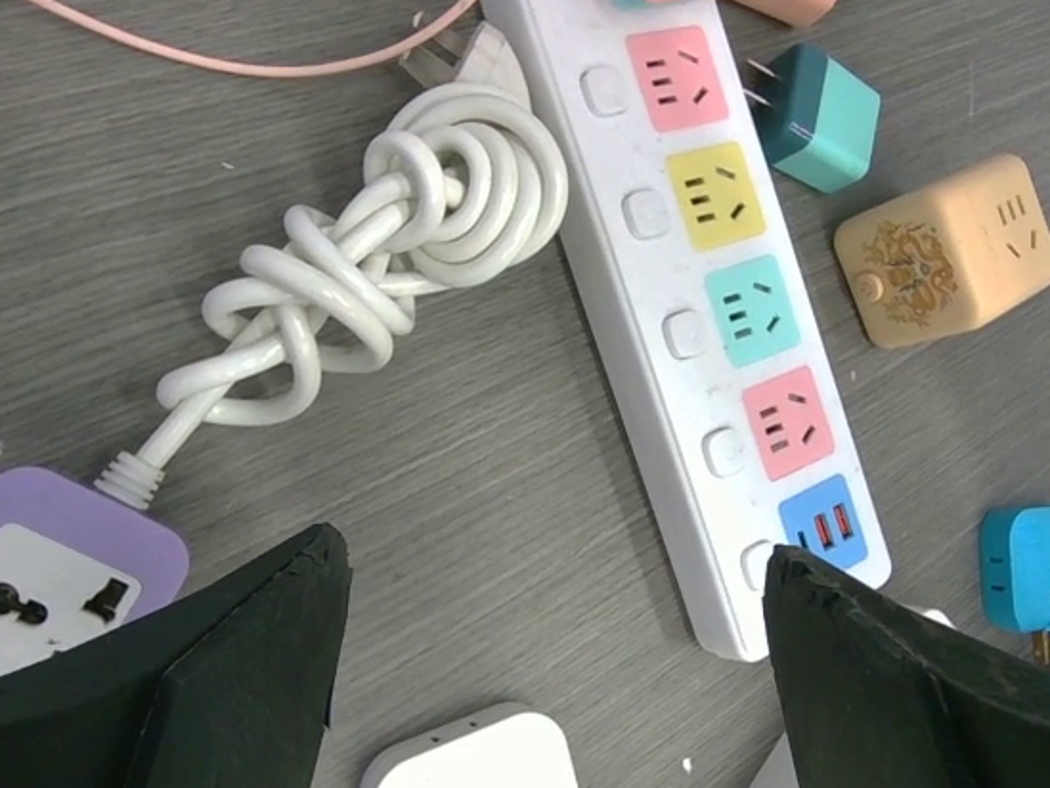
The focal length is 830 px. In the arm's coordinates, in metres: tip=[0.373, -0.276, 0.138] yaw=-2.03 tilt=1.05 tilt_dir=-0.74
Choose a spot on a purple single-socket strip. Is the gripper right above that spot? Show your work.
Purple single-socket strip: at (48, 599)
Where the gripper would land: (388, 553)
Error right in the image ≈ -0.088 m
Error up in the image ≈ -0.010 m
Image right, in the arm's axes = (cos(yaw), sin(yaw)) = (cos(-2.03), sin(-2.03)) = (-0.443, -0.896)
Image up, in the arm's axes = (-sin(yaw), cos(yaw)) = (0.896, -0.443)
Move = error right * image right + error up * image up = -0.088 * (-0.443, -0.896) + (-0.010) * (0.896, -0.443) = (0.030, 0.083) m
Target = tip + move = (0.373, -0.276) + (0.030, 0.083) = (0.403, -0.193) m
Distance to move = sqrt(0.030^2 + 0.083^2) = 0.088 m
Lined up (within 0.02 m)? 0.088 >= 0.02, so no
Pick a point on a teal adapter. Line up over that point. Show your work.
Teal adapter: at (813, 113)
Where the gripper would land: (388, 553)
Error right in the image ≈ 0.151 m
Error up in the image ≈ 0.166 m
Image right, in the arm's axes = (cos(yaw), sin(yaw)) = (cos(-2.03), sin(-2.03)) = (-0.443, -0.896)
Image up, in the arm's axes = (-sin(yaw), cos(yaw)) = (0.896, -0.443)
Move = error right * image right + error up * image up = 0.151 * (-0.443, -0.896) + 0.166 * (0.896, -0.443) = (0.082, -0.209) m
Target = tip + move = (0.373, -0.276) + (0.082, -0.209) = (0.455, -0.485) m
Distance to move = sqrt(0.082^2 + (-0.209)^2) = 0.225 m
Already lined up (within 0.02 m)? 0.225 >= 0.02, so no
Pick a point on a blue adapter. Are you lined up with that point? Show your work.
Blue adapter: at (1039, 565)
Where the gripper would land: (388, 553)
Error right in the image ≈ 0.292 m
Error up in the image ≈ -0.006 m
Image right, in the arm's axes = (cos(yaw), sin(yaw)) = (cos(-2.03), sin(-2.03)) = (-0.443, -0.896)
Image up, in the arm's axes = (-sin(yaw), cos(yaw)) = (0.896, -0.443)
Move = error right * image right + error up * image up = 0.292 * (-0.443, -0.896) + (-0.006) * (0.896, -0.443) = (-0.135, -0.259) m
Target = tip + move = (0.373, -0.276) + (-0.135, -0.259) = (0.238, -0.535) m
Distance to move = sqrt((-0.135)^2 + (-0.259)^2) = 0.292 m
Lined up (within 0.02 m)? 0.292 >= 0.02, so no
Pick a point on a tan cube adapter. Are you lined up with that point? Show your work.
Tan cube adapter: at (945, 249)
Where the gripper would land: (388, 553)
Error right in the image ≈ 0.191 m
Error up in the image ≈ 0.111 m
Image right, in the arm's axes = (cos(yaw), sin(yaw)) = (cos(-2.03), sin(-2.03)) = (-0.443, -0.896)
Image up, in the arm's axes = (-sin(yaw), cos(yaw)) = (0.896, -0.443)
Move = error right * image right + error up * image up = 0.191 * (-0.443, -0.896) + 0.111 * (0.896, -0.443) = (0.015, -0.220) m
Target = tip + move = (0.373, -0.276) + (0.015, -0.220) = (0.388, -0.496) m
Distance to move = sqrt(0.015^2 + (-0.220)^2) = 0.221 m
Lined up (within 0.02 m)? 0.221 >= 0.02, so no
